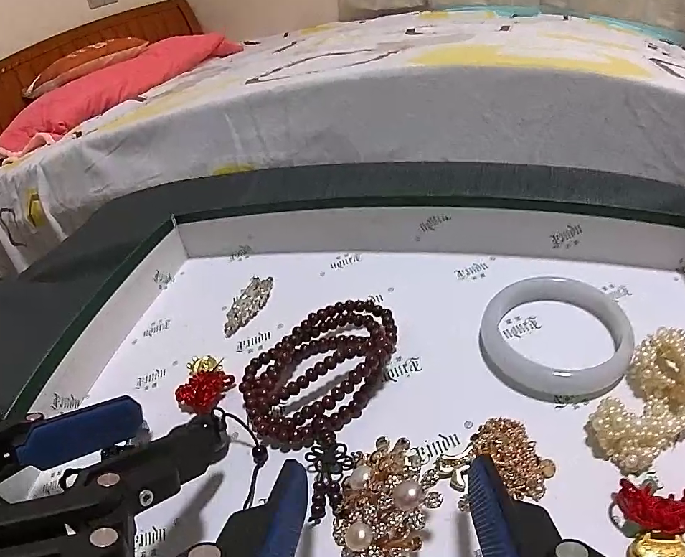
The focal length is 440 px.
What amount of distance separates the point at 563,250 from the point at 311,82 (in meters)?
0.338

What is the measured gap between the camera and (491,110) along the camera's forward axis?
366 millimetres

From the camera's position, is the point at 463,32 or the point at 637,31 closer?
the point at 463,32

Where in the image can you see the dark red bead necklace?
(322, 365)

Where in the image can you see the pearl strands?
(648,405)

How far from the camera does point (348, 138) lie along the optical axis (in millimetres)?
436

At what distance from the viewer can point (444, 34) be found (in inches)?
28.54

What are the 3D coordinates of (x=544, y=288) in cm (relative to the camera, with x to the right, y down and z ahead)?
(9.6, 0.2, 19.7)

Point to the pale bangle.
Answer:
(559, 336)

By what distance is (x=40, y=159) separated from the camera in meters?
0.727

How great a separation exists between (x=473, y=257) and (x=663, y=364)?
12.0 centimetres

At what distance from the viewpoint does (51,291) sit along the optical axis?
1.116ft

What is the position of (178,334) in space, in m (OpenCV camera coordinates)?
(-0.094, 0.028, 0.237)

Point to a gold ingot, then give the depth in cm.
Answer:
[666,520], 9.4 cm

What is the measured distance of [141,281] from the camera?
0.866ft

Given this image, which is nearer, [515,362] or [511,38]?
[515,362]

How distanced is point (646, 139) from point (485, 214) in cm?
22.2

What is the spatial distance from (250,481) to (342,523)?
0.138ft

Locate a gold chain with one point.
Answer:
(516,459)

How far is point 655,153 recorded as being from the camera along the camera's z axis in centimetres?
30.6

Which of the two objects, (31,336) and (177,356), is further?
(31,336)

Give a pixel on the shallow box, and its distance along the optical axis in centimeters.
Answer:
[211,240], 29.2 centimeters

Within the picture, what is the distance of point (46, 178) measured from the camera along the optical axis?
2.304 feet
